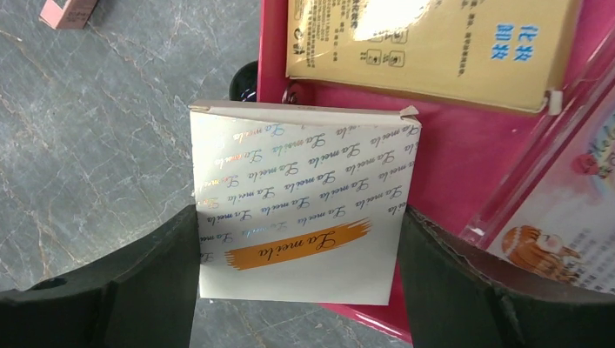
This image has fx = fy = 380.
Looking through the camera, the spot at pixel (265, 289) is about 14.5 centimeters away.
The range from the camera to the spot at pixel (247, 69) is 16.2 centimeters.
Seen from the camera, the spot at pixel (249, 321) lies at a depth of 25.9 centimeters.
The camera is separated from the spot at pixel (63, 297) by 5.9 centimeters.
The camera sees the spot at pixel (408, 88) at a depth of 12.5 centimeters.
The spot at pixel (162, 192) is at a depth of 24.1 centimeters.
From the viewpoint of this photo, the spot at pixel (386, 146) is 12.3 centimeters away.
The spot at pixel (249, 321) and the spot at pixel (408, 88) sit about 20.1 centimeters from each other.
